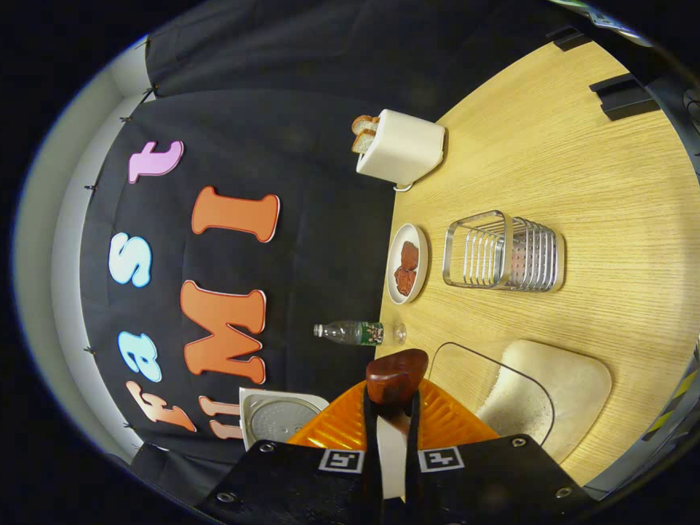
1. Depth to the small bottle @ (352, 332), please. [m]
I'd say 0.560 m.
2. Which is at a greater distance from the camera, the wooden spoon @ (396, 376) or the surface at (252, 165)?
The farther one is the surface at (252, 165).
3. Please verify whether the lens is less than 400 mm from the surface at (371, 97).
no
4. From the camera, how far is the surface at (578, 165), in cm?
16.9 cm from the camera.
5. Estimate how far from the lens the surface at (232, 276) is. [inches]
Roughly 29.8 in from the viewpoint.
